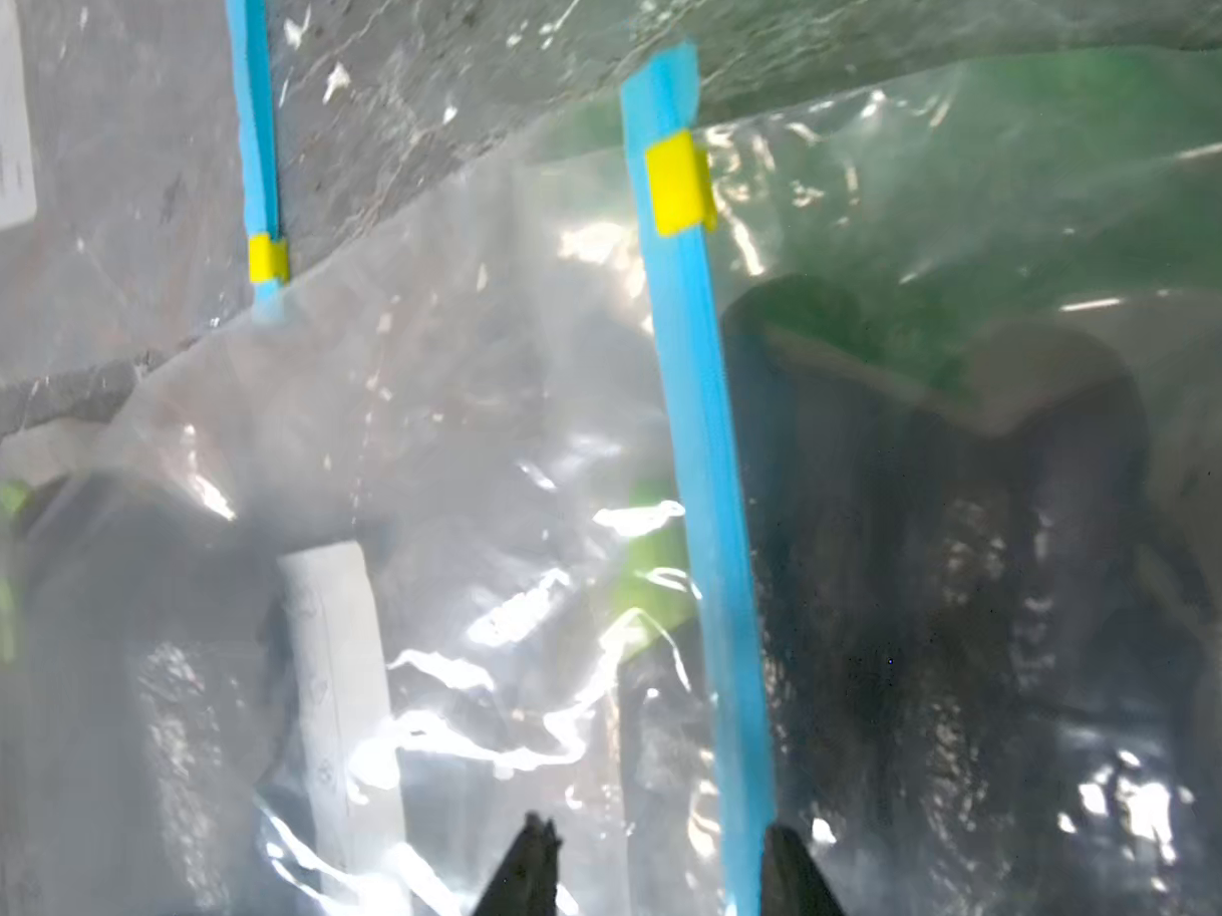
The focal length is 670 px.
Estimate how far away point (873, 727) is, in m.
0.128
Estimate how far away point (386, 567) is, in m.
0.204
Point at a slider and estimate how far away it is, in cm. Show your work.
Location: (676, 183)
Edge pixels: (670, 136), (688, 229)
Span in pixels = √((688 − 670)² + (229 − 136)²) = 95 px
True span ≈ 1.5 cm
Depth = focal length × true span ÷ span in pixels = 670 × 1.5 ÷ 95 = 10.6 cm
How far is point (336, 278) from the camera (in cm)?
21.1
